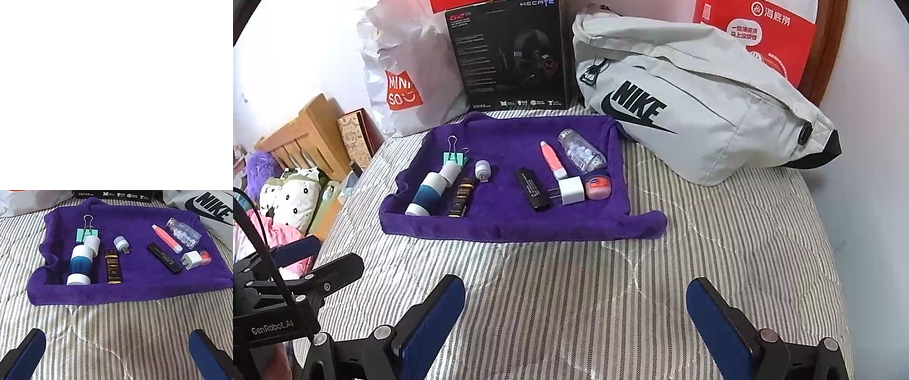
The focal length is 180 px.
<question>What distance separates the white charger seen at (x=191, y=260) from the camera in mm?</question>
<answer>~310 mm</answer>
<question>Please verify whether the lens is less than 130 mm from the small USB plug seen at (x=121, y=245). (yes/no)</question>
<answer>no</answer>
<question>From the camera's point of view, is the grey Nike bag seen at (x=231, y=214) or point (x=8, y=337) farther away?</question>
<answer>the grey Nike bag seen at (x=231, y=214)</answer>
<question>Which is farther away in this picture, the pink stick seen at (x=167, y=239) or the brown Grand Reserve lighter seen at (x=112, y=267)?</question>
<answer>the pink stick</answer>
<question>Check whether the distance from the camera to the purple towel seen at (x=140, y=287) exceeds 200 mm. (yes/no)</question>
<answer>yes</answer>
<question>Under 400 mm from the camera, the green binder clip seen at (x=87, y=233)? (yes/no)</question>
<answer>yes</answer>
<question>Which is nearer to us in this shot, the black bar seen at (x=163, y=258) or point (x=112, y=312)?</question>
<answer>point (x=112, y=312)</answer>
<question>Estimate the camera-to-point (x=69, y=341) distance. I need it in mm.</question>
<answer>~241 mm</answer>
